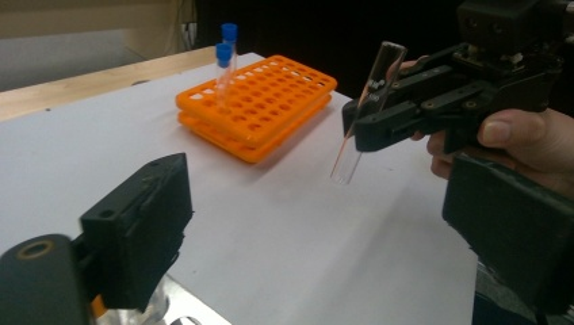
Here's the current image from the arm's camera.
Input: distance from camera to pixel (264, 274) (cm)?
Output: 24.7
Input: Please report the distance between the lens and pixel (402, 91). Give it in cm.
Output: 20.3
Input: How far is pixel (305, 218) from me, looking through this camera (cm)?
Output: 30.3
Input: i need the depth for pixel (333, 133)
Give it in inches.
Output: 17.6
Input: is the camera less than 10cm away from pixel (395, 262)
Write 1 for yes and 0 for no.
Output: 0
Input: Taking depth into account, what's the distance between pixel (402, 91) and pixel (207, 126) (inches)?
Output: 9.1
